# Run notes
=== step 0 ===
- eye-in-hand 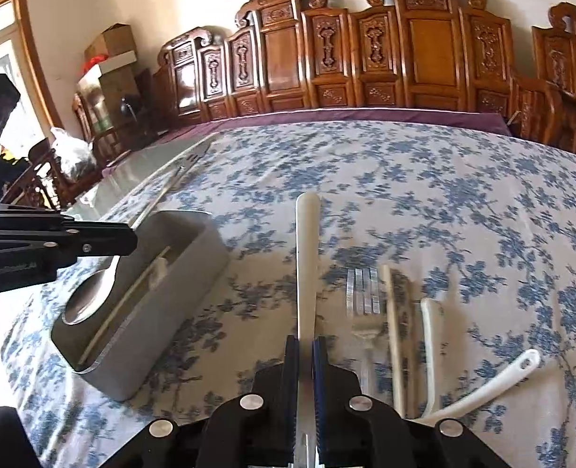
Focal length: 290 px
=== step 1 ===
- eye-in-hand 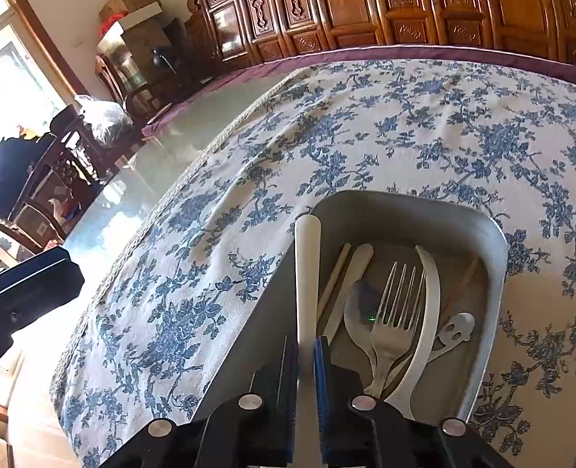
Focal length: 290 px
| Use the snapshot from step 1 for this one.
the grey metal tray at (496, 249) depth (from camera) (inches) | 5 |
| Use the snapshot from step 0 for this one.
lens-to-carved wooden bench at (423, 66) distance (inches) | 38 |
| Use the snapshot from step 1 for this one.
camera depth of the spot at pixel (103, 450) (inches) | 7 |
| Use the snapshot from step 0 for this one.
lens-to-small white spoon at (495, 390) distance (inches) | 5 |
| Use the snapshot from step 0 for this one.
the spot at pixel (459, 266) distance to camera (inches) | 9 |
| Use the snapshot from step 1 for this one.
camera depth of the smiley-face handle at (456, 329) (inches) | 6 |
